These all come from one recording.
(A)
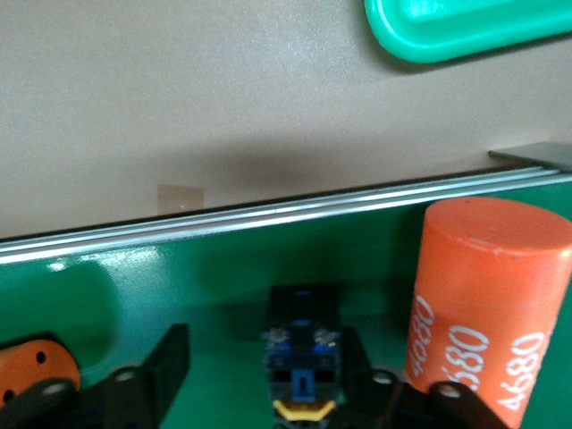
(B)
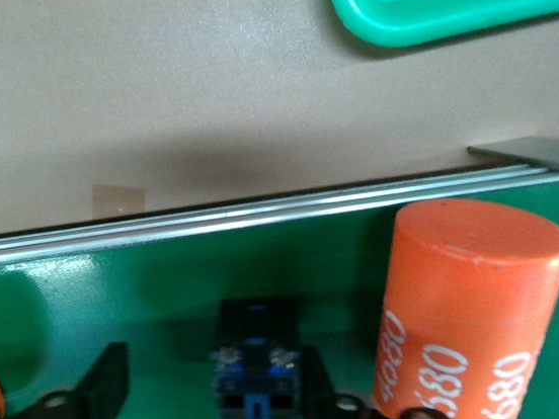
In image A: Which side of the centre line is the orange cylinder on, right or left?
right

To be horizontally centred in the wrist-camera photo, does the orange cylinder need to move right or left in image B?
left

